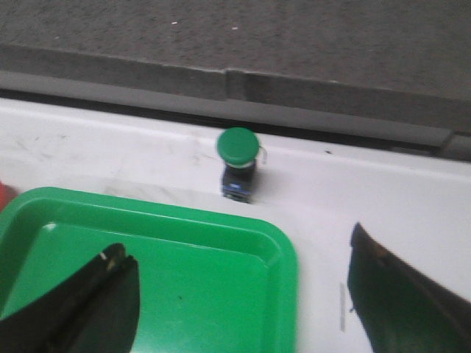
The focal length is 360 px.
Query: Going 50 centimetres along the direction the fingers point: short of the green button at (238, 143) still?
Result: No.
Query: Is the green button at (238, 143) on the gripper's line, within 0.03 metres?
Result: Yes.
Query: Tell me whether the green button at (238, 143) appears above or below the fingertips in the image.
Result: Above.
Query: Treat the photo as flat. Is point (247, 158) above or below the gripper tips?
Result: Above.
